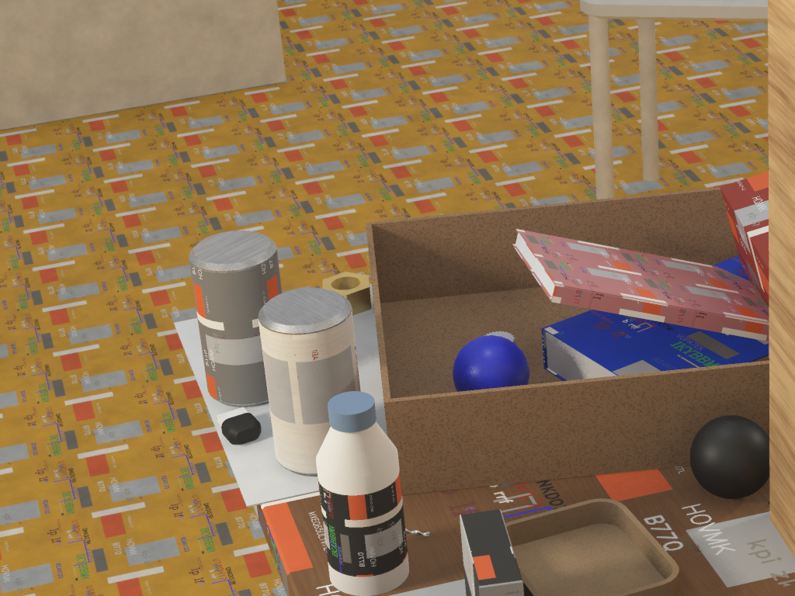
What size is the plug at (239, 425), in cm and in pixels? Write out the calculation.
Physical size ≈ 2.7 cm
Endpoints: (222, 432), (257, 420)
Size in the image = √((257 - 222)² + (432 - 420)²) = 37 px
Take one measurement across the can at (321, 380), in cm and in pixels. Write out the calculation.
Physical size ≈ 6.5 cm
Endpoints: (267, 387), (359, 376)
Size in the image = √((359 - 267)² + (387 - 376)²) = 93 px
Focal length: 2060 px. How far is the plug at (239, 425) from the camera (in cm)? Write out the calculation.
Depth = focal length · physical size / size in the image = 2060 · 2.7 / 37 = 150.3 cm
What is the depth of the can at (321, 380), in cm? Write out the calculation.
Depth = focal length · physical size / size in the image = 2060 · 6.5 / 93 = 144.0 cm
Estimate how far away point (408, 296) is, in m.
1.704
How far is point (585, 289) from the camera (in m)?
1.455
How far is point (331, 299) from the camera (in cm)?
145.1
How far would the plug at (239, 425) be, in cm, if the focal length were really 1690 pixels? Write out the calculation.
Depth = focal length · physical size / size in the image = 1690 · 2.7 / 37 = 123.3 cm
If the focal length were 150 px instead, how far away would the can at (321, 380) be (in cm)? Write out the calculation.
Depth = focal length · physical size / size in the image = 150 · 6.5 / 93 = 10.5 cm
